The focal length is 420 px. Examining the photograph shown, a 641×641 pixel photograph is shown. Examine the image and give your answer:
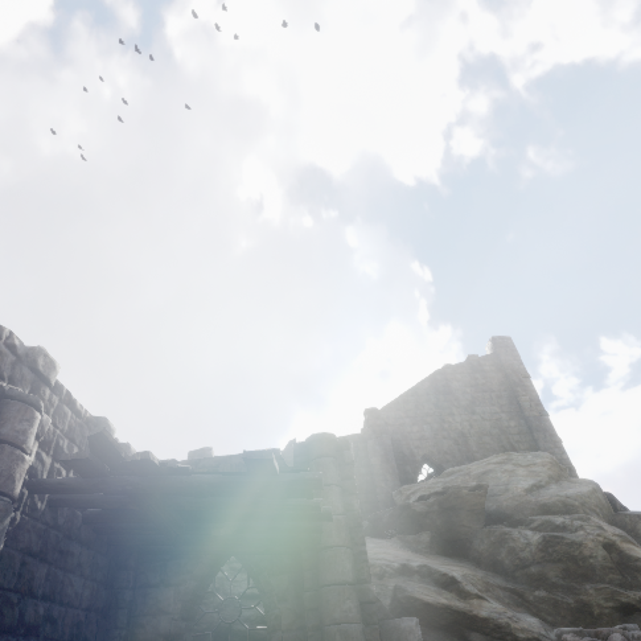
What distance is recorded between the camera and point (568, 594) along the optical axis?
446 inches

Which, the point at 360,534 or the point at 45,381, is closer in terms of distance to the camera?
the point at 45,381

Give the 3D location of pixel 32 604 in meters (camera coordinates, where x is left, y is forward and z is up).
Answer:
(4.17, 5.57, -4.14)

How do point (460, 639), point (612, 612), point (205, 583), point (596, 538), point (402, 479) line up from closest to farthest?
1. point (205, 583)
2. point (460, 639)
3. point (612, 612)
4. point (596, 538)
5. point (402, 479)

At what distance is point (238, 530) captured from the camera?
279 inches

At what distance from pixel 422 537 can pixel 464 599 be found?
4003 mm

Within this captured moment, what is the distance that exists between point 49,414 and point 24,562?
2.18m

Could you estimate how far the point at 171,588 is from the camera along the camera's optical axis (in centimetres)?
789

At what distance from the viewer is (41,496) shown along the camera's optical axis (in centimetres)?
609

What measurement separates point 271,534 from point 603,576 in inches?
384

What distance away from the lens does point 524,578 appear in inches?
486

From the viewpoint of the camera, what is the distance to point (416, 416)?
82.1 feet

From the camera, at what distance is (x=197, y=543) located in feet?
25.1

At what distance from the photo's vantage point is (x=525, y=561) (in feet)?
41.0

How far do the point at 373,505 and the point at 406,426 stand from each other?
517 cm

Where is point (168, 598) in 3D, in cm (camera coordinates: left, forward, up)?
(300, 778, -552)

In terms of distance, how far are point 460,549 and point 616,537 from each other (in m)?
4.50

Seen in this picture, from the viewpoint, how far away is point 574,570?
11830 millimetres

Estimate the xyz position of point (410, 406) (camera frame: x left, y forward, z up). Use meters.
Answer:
(-5.31, 25.46, -5.34)

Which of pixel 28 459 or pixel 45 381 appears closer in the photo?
pixel 28 459

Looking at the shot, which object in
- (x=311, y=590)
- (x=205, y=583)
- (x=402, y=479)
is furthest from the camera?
(x=402, y=479)

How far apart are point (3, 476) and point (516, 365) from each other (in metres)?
27.9

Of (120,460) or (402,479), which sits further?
(402,479)
